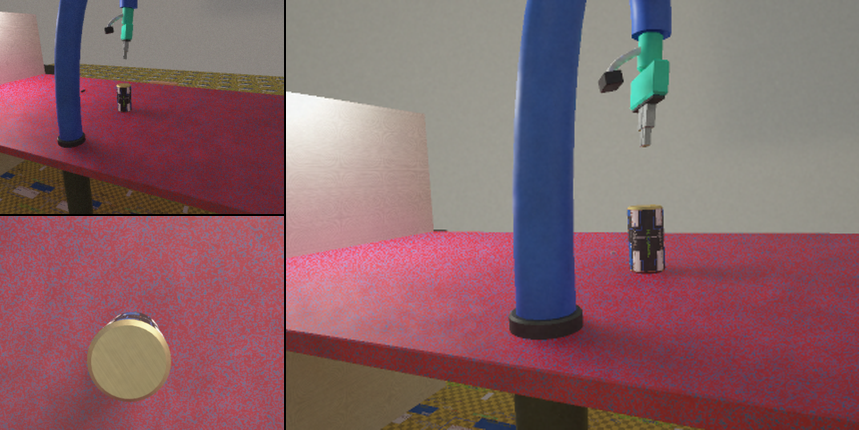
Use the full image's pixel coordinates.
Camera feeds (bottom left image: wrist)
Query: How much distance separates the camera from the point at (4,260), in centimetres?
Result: I'd say 33.1 cm.
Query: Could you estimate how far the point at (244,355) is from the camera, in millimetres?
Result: Estimated at 342 mm.
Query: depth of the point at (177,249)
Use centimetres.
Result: 33.1 cm from the camera.
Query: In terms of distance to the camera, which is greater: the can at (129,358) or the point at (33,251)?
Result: The point at (33,251) is the farther one.
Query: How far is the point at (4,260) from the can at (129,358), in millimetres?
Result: Roughly 215 mm.
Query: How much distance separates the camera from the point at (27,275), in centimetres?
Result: 33.3 cm from the camera.
